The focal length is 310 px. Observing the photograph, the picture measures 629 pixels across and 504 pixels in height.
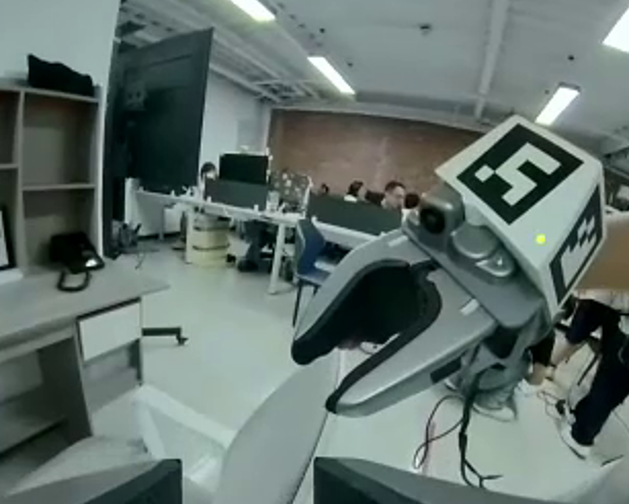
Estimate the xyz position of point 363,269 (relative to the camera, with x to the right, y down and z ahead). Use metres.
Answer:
(0.033, 0.011, 0.207)

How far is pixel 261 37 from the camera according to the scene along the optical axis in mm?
3607

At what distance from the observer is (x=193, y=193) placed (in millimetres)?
3332

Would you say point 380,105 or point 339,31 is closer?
point 339,31

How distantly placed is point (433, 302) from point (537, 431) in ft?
6.869

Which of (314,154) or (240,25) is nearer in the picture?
(240,25)

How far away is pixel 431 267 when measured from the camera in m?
0.200

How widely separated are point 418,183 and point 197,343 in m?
4.815

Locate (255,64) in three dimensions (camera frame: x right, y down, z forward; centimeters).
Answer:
(-77.6, -276.5, 423.8)

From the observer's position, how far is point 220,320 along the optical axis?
2191mm

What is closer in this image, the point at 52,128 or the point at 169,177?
the point at 52,128

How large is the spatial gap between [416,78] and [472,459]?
4.677 metres

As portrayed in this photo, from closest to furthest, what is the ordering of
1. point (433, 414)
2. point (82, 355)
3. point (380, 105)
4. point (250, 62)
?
point (82, 355)
point (433, 414)
point (250, 62)
point (380, 105)

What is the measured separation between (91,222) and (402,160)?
5333 mm

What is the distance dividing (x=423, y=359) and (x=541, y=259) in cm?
7.5

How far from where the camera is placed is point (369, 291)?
21.3cm

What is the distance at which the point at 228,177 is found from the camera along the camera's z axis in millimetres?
3131

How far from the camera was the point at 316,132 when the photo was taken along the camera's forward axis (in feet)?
19.062

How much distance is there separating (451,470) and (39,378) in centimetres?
177.0

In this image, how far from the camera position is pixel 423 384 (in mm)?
156

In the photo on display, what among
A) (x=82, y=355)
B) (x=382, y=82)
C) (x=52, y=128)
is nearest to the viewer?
(x=82, y=355)

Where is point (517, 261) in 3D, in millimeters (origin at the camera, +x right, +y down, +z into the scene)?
(109, 2, 157)

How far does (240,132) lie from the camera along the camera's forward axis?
17.545 ft
